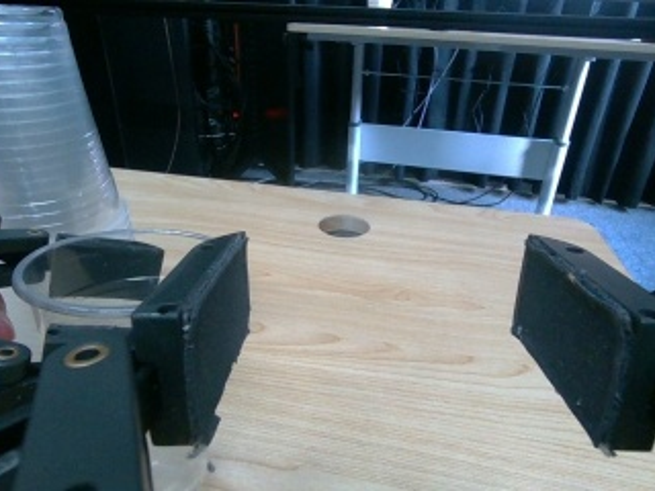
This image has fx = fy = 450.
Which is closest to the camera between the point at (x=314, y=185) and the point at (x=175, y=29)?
Looks like the point at (x=175, y=29).
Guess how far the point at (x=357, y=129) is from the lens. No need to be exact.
The camera is 168 cm from the point at (x=357, y=129).
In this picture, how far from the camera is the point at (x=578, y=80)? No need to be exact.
The camera is 139 cm from the point at (x=578, y=80).
